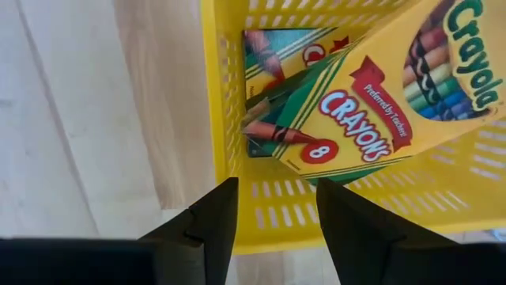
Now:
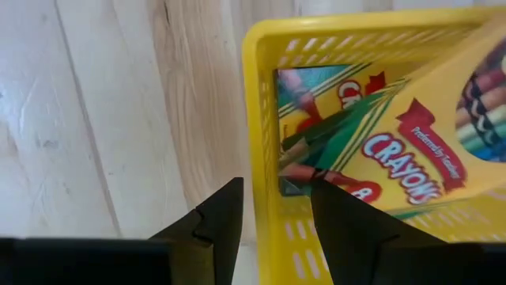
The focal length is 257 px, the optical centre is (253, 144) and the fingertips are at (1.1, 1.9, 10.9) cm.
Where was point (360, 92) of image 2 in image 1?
[324, 56]
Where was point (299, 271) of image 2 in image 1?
[259, 223]
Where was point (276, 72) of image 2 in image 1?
[243, 33]
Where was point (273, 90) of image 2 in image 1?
[240, 52]
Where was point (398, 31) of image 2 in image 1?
out of view
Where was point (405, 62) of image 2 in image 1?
[367, 27]
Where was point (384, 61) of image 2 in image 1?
[348, 26]
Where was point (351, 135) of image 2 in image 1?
[309, 92]
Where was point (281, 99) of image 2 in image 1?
[248, 61]
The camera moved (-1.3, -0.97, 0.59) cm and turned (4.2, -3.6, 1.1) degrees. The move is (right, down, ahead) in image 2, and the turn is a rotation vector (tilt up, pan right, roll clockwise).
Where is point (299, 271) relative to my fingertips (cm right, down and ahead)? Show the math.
Match in image 1: (259, 223)
Lens distortion: small
Without the rotation = (259, 223) rotated by (-4.2, 3.6, -1.1) degrees = (277, 244)
Shift in y = 244 - 271 = -27 px
Pixels from centre = 244 - 144 = 100 px
Depth = (focal length * move down - pixels from centre * move ahead) / shift = (257 * (-0.97) - 100 * 0.59) / (-27) = (-249.29 - 59) / (-27) = -308.29 / (-27) = 11.4 cm
Right of the camera = (x - centre x) * depth / focal length = (299 - 253) * 11.4 / 257 = 2.0 cm
Down from the camera = (y - centre y) * depth / focal length = (271 - 144) * 11.4 / 257 = 5.6 cm
Offset = (right, down, depth) - fingertips = (2.0, 5.6, 11.4) - (1.1, 1.9, 10.9) = (0.9, 3.7, 0.5) cm
Between the fingers? no
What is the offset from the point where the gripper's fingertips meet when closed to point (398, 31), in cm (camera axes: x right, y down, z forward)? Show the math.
Match in image 1: out of view, so can't triangulate
Depth by eye ~ 9.0 cm
Right of the camera = (x - centre x) * depth / focal length = (398 - 253) * 9.0 / 257 = 5.1 cm
Down from the camera = (y - centre y) * depth / focal length = (31 - 144) * 9.0 / 257 = -4.0 cm
Offset = (right, down, depth) - fingertips = (5.1, -4.0, 9.0) - (1.1, 1.9, 10.9) = (4.0, -5.9, -1.9) cm
Between the fingers? no
